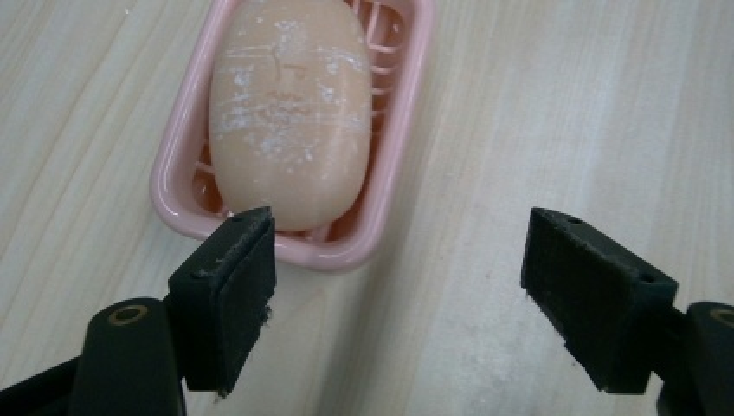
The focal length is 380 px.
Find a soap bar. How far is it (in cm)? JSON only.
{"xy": [291, 80], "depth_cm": 12.5}
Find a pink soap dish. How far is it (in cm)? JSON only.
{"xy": [329, 248], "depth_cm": 13.1}
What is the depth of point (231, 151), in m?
0.125
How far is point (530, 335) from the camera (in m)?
0.158
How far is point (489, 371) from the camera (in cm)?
15.5
